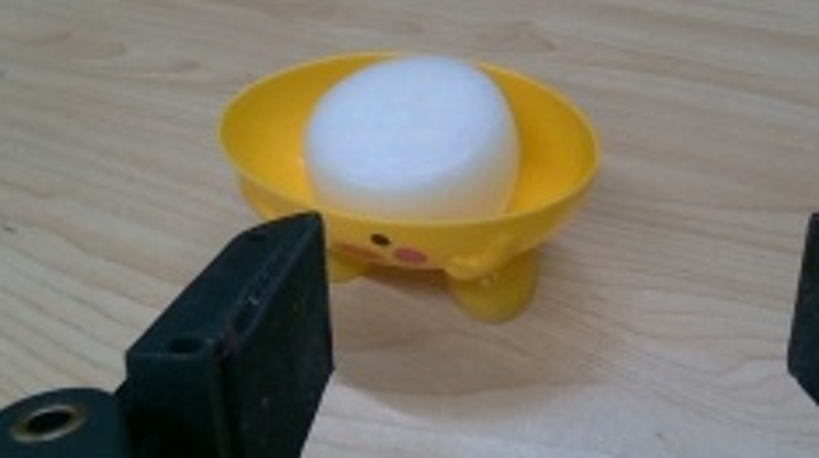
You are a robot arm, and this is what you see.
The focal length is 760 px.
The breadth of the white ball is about 6.3 centimeters.
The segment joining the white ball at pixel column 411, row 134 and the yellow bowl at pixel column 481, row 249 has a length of 3.9 centimeters.
